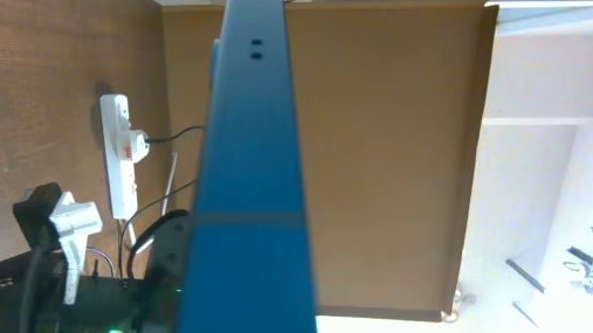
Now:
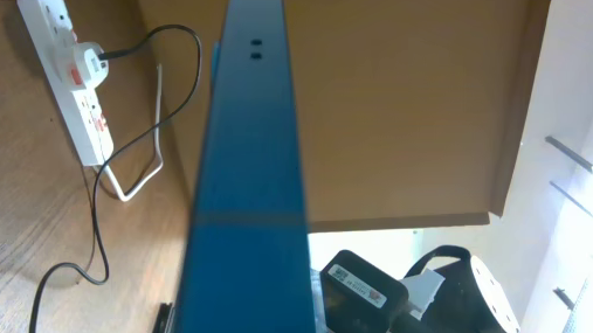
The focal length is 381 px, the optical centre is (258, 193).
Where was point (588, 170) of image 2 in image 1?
[541, 291]
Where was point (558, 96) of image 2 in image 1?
[514, 223]
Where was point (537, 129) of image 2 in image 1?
[497, 250]
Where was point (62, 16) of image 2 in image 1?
[125, 111]
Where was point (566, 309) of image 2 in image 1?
out of view
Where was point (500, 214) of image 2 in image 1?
[449, 313]
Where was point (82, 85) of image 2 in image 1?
[130, 159]
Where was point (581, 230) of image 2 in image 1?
out of view
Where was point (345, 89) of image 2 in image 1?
[323, 190]
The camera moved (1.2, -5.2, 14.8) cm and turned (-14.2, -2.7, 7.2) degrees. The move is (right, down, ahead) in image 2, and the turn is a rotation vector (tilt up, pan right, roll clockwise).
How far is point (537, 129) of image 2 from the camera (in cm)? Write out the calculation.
Match in image 1: (497, 250)
Lens distortion: small
Corrected for the turn = (497, 250) rotated by (14.2, 2.7, -7.2) degrees = (523, 123)
Disparity in x = 523 - 537 = -14 px
Pixels from centre = 523 - 258 = 265 px
Depth = (focal length * move right - pixels from centre * move ahead) / disparity = (381 * 1.2 - 265 * 14.8) / (-14) = (457.2 - 3922) / (-14) = -3464.8 / (-14) = 247.5 cm
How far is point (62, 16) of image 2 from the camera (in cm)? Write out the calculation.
Match in image 1: (125, 111)
Lens distortion: small
Corrected for the turn = (125, 111) rotated by (14.2, 2.7, -7.2) degrees = (119, 25)
Disparity in x = 119 - 62 = 57 px
Pixels from centre = 119 - 258 = -139 px
Depth = (focal length * move right - pixels from centre * move ahead) / disparity = (381 * 1.2 - (-139) * 14.8) / 57 = (457.2 - (-2057.2)) / 57 = 2514.4 / 57 = 44.1 cm
